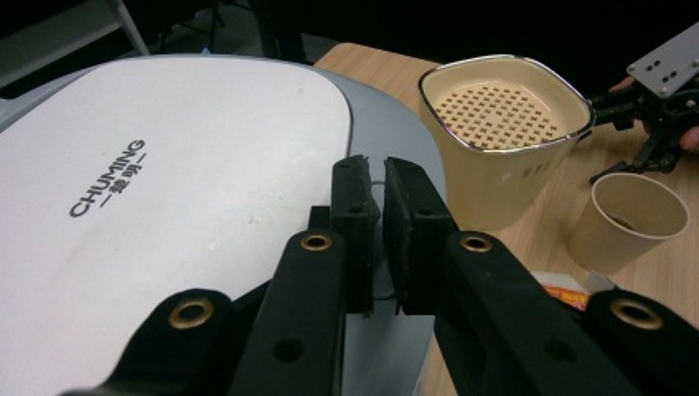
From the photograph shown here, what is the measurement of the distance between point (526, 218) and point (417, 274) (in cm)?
37.4

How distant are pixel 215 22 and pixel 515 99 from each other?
1839 mm

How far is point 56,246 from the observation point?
111mm

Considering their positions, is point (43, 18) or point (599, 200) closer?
point (599, 200)

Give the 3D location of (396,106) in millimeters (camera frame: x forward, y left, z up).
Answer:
(154, -20, 39)

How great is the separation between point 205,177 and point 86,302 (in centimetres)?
5.1

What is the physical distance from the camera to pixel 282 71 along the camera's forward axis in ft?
0.54

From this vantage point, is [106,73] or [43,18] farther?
[43,18]

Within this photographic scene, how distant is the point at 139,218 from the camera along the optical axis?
0.12 metres

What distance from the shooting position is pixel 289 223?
0.11 meters

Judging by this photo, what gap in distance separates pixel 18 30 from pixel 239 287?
7.277 feet

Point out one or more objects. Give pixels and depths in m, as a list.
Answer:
- perforated insert [501, 124]: 0.356 m
- paper cup [632, 220]: 0.351 m

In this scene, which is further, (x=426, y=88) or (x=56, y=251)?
(x=426, y=88)

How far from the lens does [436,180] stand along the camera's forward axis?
115 mm

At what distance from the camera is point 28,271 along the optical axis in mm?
107

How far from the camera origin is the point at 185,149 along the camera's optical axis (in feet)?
0.44

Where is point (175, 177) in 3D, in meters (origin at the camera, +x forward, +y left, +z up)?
(0.126, 0.062, 0.007)

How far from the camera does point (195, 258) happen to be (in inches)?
4.23
